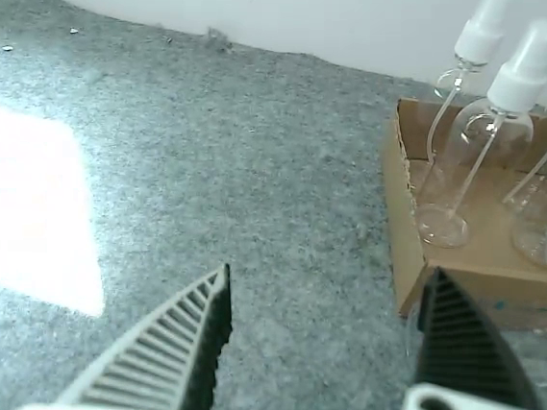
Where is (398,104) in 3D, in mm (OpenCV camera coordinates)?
(93, -75, 322)

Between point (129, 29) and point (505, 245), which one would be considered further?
point (129, 29)

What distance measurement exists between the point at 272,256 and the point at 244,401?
0.299 ft

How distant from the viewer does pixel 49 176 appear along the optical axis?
0.315 m

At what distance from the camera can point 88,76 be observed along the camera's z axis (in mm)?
412

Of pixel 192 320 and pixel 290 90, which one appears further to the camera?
pixel 290 90

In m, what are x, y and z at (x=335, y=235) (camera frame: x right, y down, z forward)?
(0.042, 0.021, 0.295)

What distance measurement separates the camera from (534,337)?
0.249m

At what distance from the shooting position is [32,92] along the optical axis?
0.387 meters

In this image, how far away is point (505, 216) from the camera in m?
0.318

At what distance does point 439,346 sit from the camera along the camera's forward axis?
0.094 m

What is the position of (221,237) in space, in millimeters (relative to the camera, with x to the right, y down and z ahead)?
(-34, 22, 287)

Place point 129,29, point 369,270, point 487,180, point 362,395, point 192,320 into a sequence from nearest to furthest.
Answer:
point 192,320 < point 362,395 < point 369,270 < point 487,180 < point 129,29

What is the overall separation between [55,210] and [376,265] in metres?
0.216

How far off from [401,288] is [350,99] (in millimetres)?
224

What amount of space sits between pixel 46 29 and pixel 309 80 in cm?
28.7

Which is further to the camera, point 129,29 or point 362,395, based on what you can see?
point 129,29

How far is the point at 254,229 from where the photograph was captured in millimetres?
293

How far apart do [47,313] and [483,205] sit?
0.299 metres

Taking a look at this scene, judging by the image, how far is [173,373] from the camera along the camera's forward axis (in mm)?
84

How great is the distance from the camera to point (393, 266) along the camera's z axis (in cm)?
27.5

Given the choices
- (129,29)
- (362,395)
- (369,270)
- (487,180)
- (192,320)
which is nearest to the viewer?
(192,320)

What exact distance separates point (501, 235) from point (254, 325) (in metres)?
0.187
